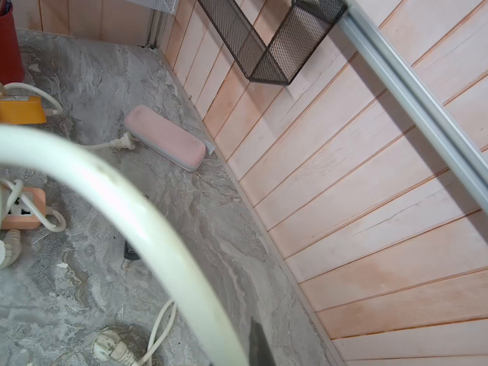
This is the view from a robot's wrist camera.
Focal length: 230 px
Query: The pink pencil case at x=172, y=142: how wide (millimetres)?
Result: 71 millimetres
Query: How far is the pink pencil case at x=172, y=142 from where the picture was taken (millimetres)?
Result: 498 millimetres
